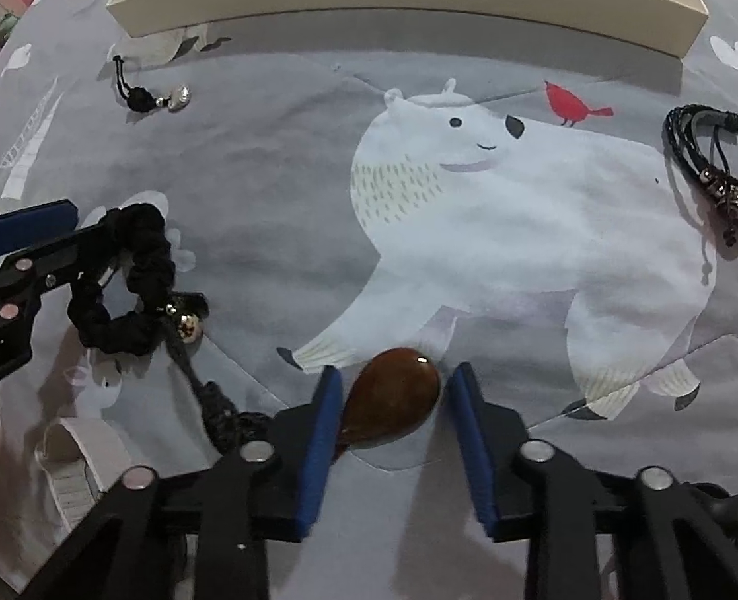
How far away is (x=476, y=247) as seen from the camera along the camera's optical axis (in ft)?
0.433

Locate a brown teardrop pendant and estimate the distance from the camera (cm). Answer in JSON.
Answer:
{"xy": [394, 392], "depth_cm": 12.2}

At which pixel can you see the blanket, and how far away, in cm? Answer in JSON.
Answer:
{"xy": [525, 231], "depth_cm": 13.0}

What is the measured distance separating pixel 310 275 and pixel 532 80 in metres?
0.119

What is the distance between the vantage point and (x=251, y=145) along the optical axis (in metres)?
0.155

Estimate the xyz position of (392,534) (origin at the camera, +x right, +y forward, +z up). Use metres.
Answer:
(0.006, 0.119, -0.078)

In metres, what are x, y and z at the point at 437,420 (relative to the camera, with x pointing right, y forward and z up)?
(0.021, 0.125, -0.039)

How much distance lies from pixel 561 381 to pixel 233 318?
115 mm

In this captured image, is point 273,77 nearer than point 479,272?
No

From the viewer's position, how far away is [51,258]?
0.117m

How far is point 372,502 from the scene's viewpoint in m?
0.122

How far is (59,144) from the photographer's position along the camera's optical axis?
0.184 meters

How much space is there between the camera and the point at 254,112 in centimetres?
15.8

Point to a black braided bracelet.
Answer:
(731,178)

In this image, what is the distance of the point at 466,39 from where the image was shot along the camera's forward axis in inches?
5.86

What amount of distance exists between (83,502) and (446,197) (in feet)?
0.659

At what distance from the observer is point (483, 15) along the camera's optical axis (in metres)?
0.151

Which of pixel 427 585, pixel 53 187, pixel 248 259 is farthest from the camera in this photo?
pixel 53 187

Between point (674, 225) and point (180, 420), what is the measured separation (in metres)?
0.201

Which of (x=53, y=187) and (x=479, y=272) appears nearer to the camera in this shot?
(x=479, y=272)
